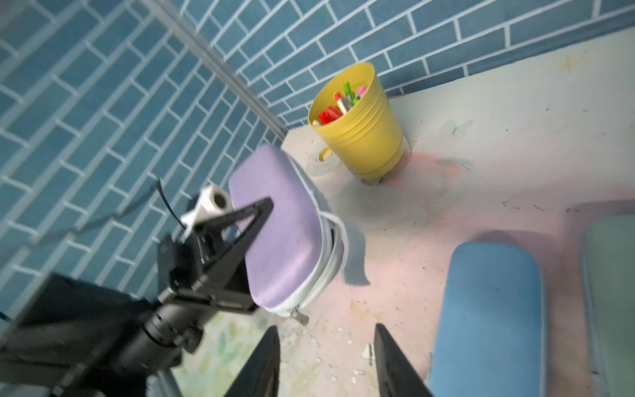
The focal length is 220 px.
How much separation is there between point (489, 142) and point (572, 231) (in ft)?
0.494

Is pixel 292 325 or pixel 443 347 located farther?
pixel 292 325

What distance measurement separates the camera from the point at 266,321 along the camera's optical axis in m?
0.425

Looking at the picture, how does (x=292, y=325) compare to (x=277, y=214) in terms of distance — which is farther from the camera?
(x=292, y=325)

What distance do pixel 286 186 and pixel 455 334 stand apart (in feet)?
0.690

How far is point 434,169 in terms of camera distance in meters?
0.363

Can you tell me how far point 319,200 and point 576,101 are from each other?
36.6cm

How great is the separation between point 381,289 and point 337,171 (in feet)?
0.876

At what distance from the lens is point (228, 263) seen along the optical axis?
0.184 metres

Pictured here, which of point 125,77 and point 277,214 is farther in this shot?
point 125,77

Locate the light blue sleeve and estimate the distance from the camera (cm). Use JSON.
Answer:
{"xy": [487, 309], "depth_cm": 21.0}

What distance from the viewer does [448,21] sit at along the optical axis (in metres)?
0.374

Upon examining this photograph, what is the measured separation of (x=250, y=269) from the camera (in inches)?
7.27

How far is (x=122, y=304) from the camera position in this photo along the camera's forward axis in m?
0.182

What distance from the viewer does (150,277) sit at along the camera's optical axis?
555 millimetres

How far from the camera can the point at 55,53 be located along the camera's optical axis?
435 millimetres

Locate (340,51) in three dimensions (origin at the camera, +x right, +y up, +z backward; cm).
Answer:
(4.4, 31.3, -48.6)

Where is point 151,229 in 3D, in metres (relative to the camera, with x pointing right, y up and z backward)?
(-0.420, -0.056, -0.554)
